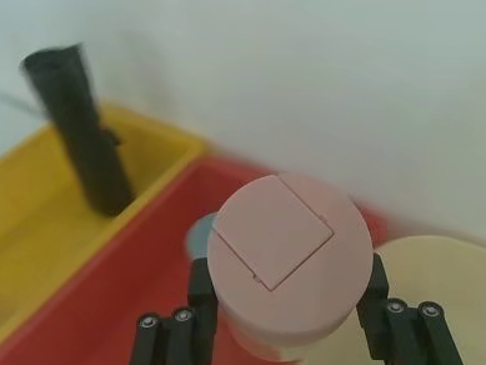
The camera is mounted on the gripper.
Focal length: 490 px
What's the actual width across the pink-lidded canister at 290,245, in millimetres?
53
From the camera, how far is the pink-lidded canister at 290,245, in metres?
0.155
